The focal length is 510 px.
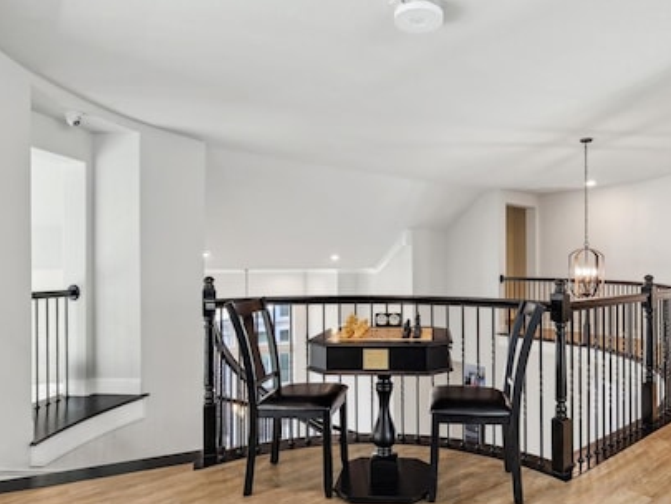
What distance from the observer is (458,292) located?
10107mm

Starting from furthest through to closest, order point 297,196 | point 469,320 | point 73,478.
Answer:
point 469,320, point 297,196, point 73,478

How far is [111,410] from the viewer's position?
4.52m

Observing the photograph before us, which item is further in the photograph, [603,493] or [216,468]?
[216,468]

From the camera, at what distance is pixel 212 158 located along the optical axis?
6433 millimetres

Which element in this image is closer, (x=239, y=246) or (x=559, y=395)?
(x=559, y=395)

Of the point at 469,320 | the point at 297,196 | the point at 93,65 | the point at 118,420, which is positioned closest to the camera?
the point at 93,65

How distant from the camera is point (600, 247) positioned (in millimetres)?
8571

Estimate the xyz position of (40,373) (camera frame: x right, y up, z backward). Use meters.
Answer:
(-2.56, -1.09, -4.87)

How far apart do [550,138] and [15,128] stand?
469 centimetres

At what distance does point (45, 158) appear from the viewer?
4.85 metres

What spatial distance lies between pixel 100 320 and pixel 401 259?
20.3 feet

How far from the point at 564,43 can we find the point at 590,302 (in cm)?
164

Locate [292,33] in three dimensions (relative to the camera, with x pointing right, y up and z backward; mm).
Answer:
(-230, 1263, -3053)

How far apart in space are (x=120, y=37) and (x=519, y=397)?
309cm

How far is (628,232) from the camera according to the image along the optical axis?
26.3 ft

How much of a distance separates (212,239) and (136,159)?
11.4 feet

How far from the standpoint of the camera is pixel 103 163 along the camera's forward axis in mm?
5143

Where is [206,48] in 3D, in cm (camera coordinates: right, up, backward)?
(-78, 126, -334)

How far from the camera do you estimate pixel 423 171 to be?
290 inches

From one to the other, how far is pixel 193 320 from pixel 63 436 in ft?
5.24

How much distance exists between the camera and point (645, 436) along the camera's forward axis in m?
3.40

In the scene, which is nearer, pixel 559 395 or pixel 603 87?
pixel 559 395
